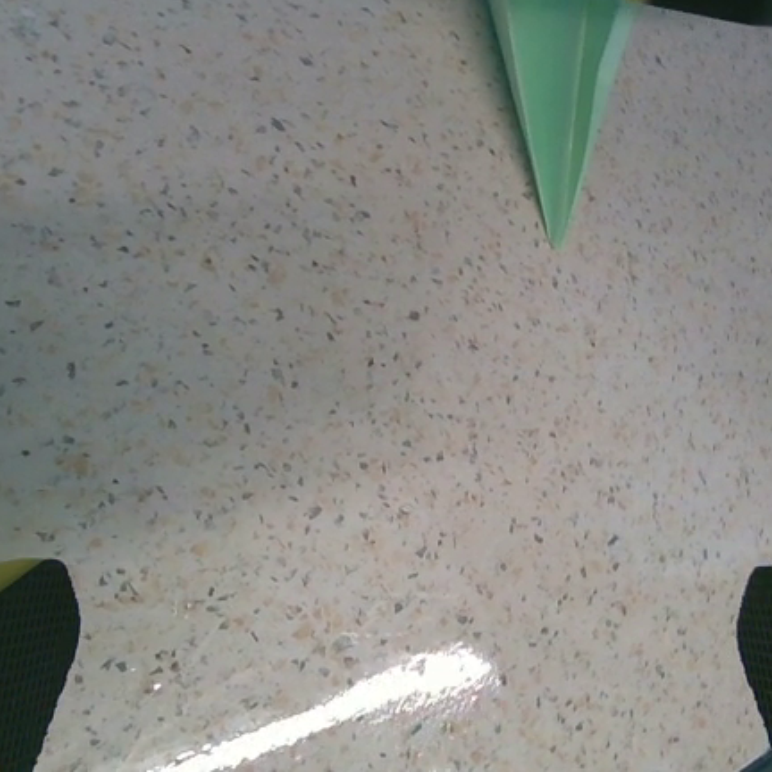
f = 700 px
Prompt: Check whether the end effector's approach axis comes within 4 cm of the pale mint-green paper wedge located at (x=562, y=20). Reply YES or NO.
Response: NO

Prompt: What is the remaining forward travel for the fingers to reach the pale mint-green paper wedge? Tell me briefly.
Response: Something like 21.6 cm.

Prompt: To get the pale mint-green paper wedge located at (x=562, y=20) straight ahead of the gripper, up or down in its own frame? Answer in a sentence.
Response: Go up.

